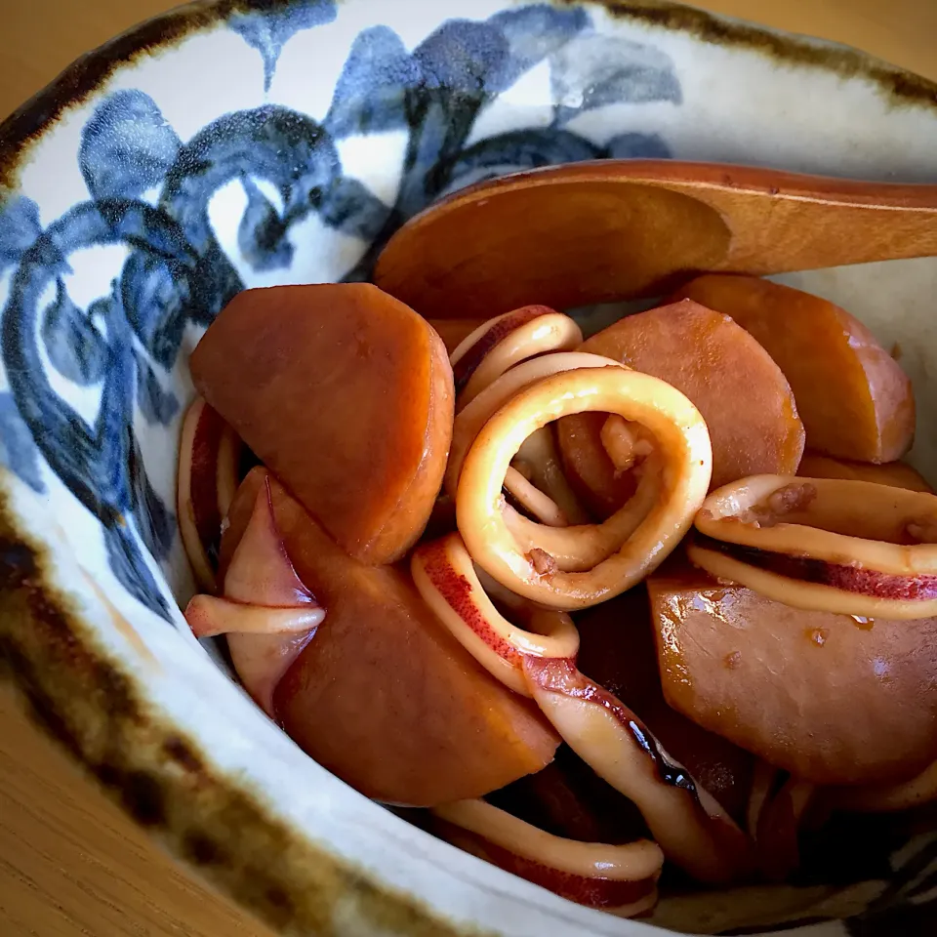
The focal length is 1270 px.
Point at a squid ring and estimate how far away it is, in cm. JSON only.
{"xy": [645, 534], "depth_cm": 20.7}
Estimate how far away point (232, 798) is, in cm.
14.4
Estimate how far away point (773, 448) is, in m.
0.219
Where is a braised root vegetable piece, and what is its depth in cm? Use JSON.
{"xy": [392, 683], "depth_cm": 18.8}
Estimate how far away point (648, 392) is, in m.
0.202
